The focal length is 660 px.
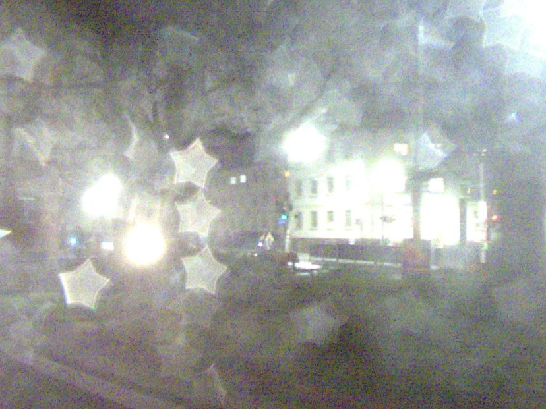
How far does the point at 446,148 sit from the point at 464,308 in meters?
51.7

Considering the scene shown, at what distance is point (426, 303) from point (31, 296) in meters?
7.24

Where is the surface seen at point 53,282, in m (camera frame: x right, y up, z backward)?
(-4.98, -1.70, -14.59)

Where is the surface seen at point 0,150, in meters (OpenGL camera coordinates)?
(-15.88, 3.05, -37.44)

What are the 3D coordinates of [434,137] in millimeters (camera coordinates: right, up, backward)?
(13789, 5545, -57423)

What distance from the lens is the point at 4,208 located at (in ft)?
123

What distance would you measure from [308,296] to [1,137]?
33.2 metres

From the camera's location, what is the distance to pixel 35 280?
14312mm

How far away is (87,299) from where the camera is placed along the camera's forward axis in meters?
11.3

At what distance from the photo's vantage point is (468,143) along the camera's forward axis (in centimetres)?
5139

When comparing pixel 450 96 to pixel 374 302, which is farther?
pixel 450 96

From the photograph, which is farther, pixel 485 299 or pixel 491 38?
pixel 485 299

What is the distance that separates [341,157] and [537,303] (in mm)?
52988

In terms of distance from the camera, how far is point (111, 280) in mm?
14518

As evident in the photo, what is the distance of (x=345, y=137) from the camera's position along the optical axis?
192 ft

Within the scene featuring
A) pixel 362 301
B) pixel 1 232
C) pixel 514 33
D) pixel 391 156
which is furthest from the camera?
pixel 391 156

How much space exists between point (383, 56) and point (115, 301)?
20.5 feet

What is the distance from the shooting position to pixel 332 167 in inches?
2365

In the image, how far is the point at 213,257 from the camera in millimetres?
17997

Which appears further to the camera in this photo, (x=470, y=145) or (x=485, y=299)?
(x=470, y=145)

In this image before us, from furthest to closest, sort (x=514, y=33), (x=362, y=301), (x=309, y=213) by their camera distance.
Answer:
(x=309, y=213) > (x=362, y=301) > (x=514, y=33)

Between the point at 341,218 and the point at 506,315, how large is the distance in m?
51.6

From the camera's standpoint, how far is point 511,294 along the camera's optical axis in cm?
802
